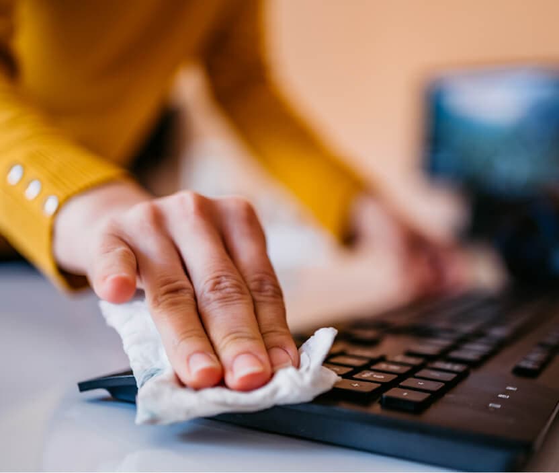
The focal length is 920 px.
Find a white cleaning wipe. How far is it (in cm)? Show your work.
Position in the image: (210, 399)
Endpoints: (132, 363), (331, 387)
Apparent size = sqrt((331 - 132)**2 + (387 - 363)**2) = 200 px
True size ~ 8.0 cm
Depth = focal length * true size / apparent size = 920 * 8.0 / 200 = 36.8 cm
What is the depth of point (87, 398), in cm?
43.6
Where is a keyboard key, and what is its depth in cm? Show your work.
Position in the image: (406, 399)
Endpoints: (381, 398), (430, 401)
Apparent size = sqrt((430 - 381)**2 + (401 - 398)**2) = 49 px
True size ~ 1.9 cm
Depth = focal length * true size / apparent size = 920 * 1.9 / 49 = 35.7 cm
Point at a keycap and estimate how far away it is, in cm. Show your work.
Position in the image: (356, 389)
Endpoints: (334, 388), (380, 390)
Apparent size = sqrt((380 - 334)**2 + (390 - 388)**2) = 46 px
True size ~ 1.9 cm
Depth = focal length * true size / apparent size = 920 * 1.9 / 46 = 38.0 cm
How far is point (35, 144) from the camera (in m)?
0.501
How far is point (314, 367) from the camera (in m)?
0.369
